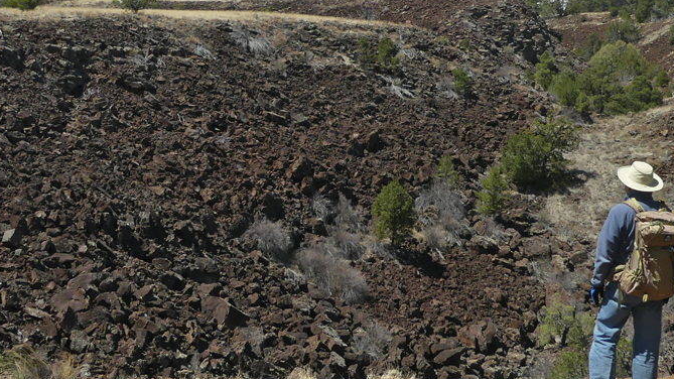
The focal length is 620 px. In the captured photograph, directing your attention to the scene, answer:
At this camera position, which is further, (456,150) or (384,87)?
(384,87)

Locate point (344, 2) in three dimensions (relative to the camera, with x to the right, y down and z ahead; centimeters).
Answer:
(56, -1324, 4322)

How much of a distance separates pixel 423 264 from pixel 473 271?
46.7 inches

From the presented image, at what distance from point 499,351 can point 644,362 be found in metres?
7.35

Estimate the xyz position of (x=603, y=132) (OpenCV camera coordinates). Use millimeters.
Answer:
(10628, -2265, 24001)

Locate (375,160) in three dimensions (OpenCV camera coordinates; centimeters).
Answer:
(116, -87, 1833)

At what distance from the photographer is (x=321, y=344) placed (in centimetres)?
920

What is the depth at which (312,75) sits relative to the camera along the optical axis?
23.5m

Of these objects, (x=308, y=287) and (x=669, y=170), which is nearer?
(x=308, y=287)

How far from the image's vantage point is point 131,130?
15.8m

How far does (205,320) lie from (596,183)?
47.0ft

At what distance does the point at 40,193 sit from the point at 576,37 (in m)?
50.7

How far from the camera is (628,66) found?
29.5 metres

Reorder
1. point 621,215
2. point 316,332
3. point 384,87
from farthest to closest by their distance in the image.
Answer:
point 384,87 > point 316,332 > point 621,215

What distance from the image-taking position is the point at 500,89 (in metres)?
28.0

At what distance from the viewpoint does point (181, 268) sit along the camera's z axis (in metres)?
11.1

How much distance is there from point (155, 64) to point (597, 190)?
1458 centimetres

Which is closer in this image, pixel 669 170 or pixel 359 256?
pixel 359 256

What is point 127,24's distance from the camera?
22.6 meters

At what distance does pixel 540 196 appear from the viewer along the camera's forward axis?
18962 millimetres

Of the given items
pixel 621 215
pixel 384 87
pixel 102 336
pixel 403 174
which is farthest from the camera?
pixel 384 87

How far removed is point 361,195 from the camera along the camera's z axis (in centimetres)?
1643

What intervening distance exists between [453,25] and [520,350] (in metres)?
29.2
